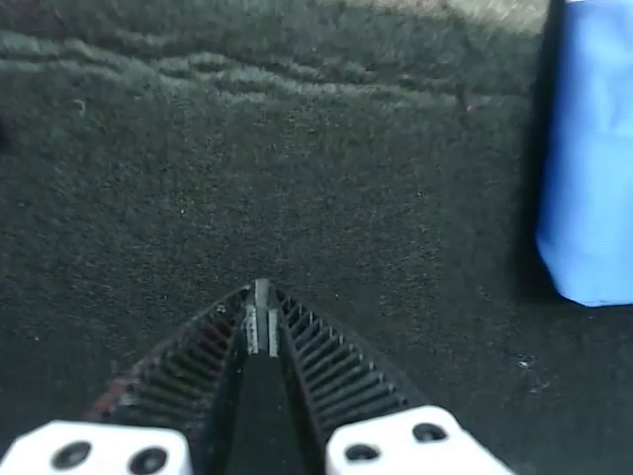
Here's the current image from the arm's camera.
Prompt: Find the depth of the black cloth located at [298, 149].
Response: Roughly 17.9cm from the viewpoint.

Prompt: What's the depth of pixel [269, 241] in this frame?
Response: It's roughly 19.1cm from the lens.

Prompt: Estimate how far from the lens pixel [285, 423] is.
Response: Approximately 22.0cm.

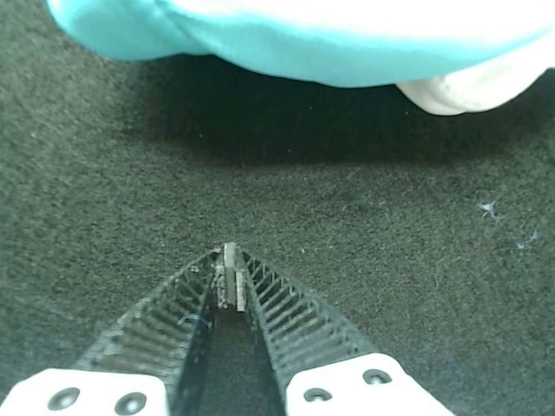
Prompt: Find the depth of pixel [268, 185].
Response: Roughly 14.4cm from the viewpoint.

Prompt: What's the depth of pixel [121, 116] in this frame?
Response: It's roughly 13.9cm from the lens.

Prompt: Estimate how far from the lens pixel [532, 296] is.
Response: Approximately 15.4cm.

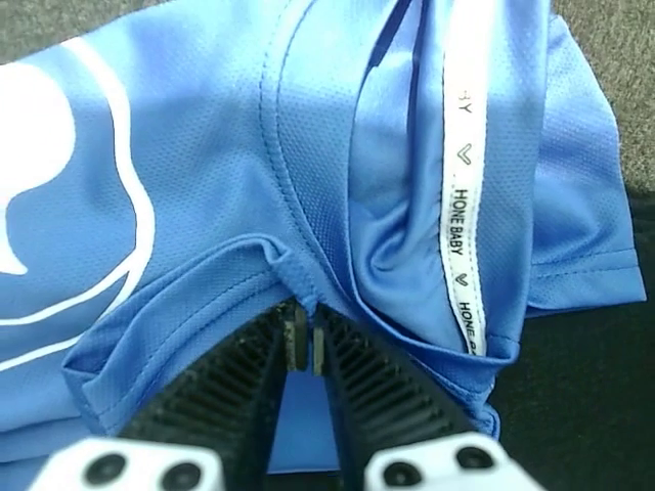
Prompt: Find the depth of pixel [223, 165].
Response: Roughly 13.1cm from the viewpoint.

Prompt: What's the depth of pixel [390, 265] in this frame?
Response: It's roughly 13.7cm from the lens.

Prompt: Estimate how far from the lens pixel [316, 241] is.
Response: Approximately 13.6cm.

